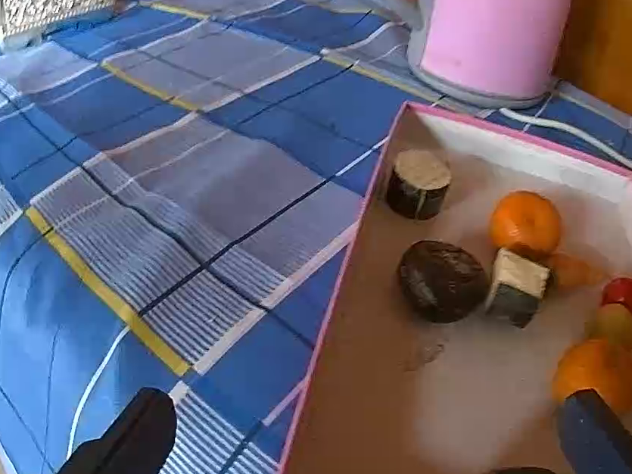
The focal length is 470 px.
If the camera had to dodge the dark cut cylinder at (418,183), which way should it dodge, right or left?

left

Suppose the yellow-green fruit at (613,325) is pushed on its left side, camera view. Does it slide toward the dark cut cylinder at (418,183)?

no

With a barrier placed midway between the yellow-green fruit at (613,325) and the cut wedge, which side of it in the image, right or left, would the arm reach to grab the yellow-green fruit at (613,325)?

right

